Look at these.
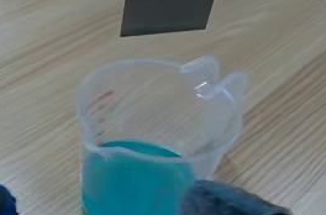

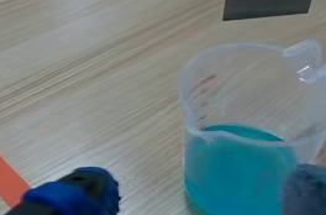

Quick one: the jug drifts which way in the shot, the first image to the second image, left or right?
right
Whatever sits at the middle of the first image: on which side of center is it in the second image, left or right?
right
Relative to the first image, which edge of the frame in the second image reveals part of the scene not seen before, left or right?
left
